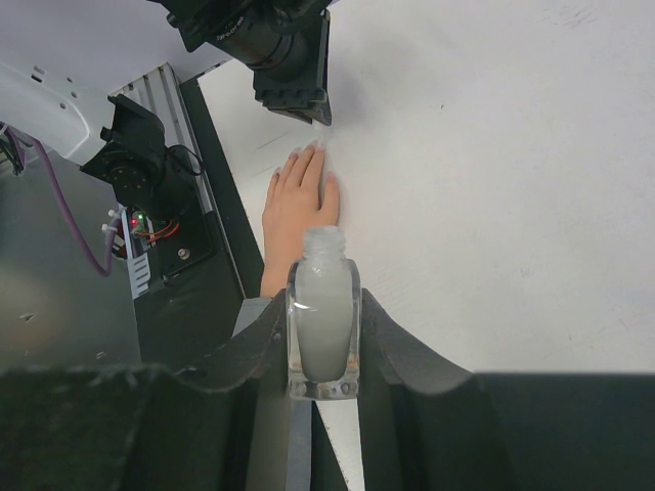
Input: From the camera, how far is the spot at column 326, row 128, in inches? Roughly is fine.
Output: Around 20 inches
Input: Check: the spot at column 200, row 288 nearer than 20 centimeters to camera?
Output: No
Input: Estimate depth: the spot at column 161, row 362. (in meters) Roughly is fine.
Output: Around 0.43 meters
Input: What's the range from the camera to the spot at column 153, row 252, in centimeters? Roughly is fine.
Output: Around 50 centimeters
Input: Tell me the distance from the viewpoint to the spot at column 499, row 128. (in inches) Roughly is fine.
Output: Around 18 inches
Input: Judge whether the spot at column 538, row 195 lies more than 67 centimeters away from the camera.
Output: No
